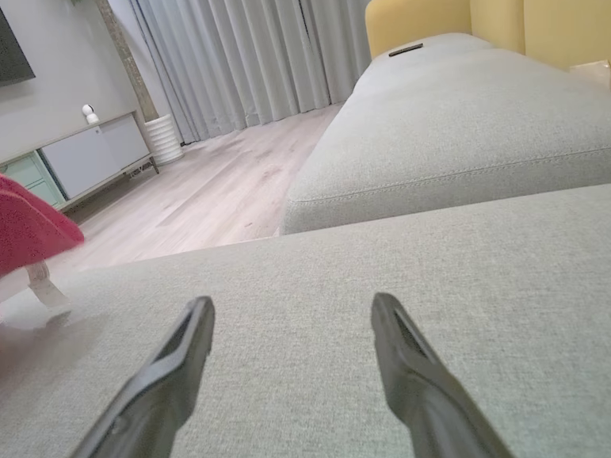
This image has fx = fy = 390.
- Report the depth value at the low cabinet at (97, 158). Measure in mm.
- roughly 2543 mm
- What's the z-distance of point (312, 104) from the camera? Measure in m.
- roughly 3.730 m
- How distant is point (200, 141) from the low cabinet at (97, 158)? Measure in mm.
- roughly 1636 mm
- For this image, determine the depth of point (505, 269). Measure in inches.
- roughly 9.7 in
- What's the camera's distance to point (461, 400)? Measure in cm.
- roughly 6.8 cm
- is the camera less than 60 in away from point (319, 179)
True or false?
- true
